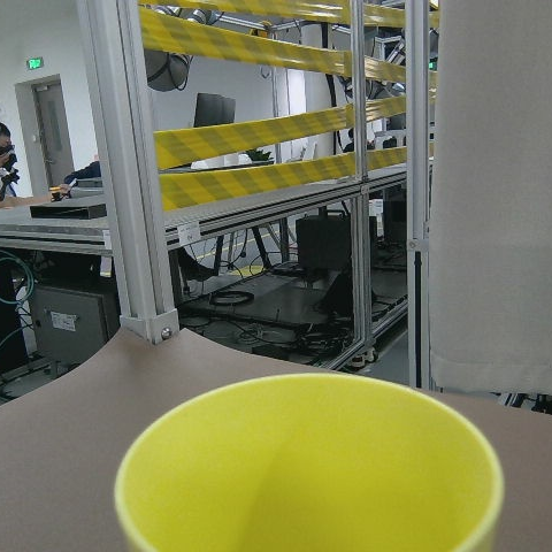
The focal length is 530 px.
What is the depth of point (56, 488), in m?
0.277
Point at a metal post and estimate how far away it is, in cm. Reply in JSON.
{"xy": [114, 45], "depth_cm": 39.0}
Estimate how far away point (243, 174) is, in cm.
164.8
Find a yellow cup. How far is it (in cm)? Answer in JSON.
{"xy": [300, 462], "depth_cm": 16.1}
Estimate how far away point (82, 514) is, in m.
0.255
